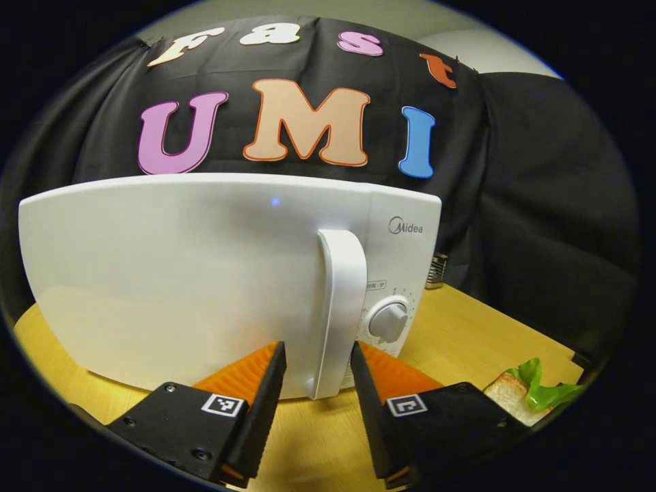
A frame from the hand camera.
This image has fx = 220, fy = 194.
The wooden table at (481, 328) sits 13.4 inches from the camera.
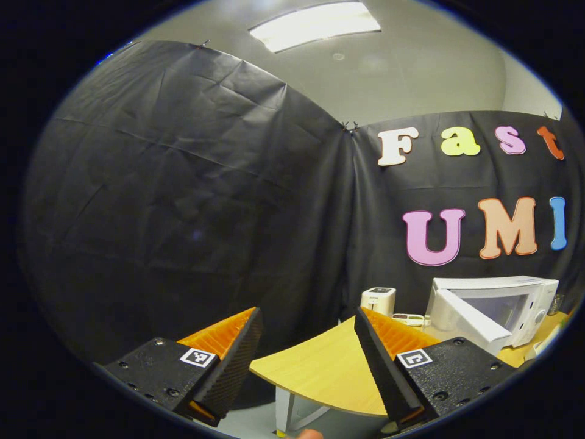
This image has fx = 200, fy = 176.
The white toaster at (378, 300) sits 24.7 inches from the camera.
